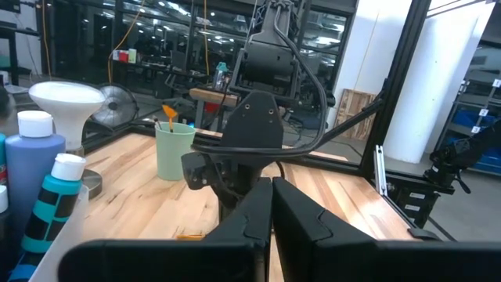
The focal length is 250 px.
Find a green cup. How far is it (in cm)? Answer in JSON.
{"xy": [174, 142], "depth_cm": 49.2}
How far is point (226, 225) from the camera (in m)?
0.064
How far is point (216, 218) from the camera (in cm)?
42.9
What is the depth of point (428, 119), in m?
3.651
